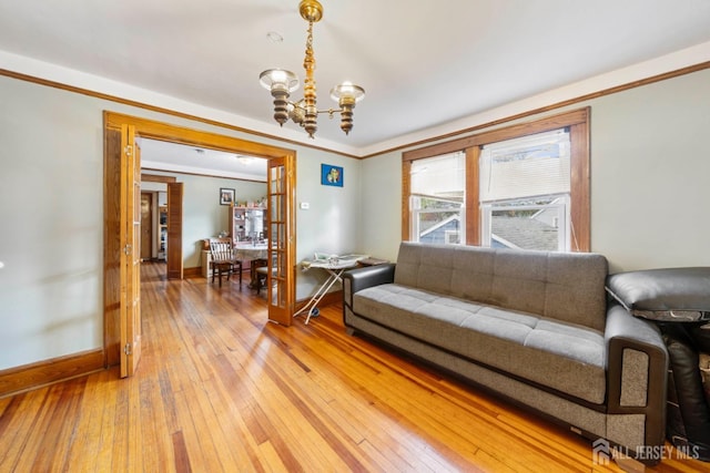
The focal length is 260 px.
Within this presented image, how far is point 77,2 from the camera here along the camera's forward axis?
4.74 feet

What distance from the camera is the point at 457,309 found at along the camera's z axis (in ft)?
7.40

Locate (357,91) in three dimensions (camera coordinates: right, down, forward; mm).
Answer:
(17, -883, 1561)

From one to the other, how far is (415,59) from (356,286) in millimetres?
2154

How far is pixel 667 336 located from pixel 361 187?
11.9ft

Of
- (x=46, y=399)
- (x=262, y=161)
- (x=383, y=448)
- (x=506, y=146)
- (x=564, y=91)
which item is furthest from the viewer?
(x=262, y=161)

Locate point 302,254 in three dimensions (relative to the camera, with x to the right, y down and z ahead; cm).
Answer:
(-76, 25, 368)

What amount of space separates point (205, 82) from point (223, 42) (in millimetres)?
661

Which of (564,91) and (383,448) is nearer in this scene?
(383,448)

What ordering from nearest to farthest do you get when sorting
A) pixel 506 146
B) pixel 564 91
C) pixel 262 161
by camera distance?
pixel 564 91
pixel 506 146
pixel 262 161

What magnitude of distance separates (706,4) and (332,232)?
3680 mm

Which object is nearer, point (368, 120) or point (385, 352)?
point (385, 352)

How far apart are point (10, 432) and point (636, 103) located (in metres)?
4.82

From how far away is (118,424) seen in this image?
1585mm

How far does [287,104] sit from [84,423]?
234 centimetres

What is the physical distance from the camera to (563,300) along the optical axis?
2.08 m

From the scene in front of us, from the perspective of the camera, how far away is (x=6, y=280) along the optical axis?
1895mm

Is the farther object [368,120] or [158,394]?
[368,120]

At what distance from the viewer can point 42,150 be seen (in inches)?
78.4

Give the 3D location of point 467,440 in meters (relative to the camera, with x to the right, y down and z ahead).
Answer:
(0.65, 1.18, 1.49)

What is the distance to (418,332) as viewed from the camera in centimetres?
218

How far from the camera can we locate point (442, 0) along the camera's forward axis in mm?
1412

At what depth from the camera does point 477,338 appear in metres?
1.84
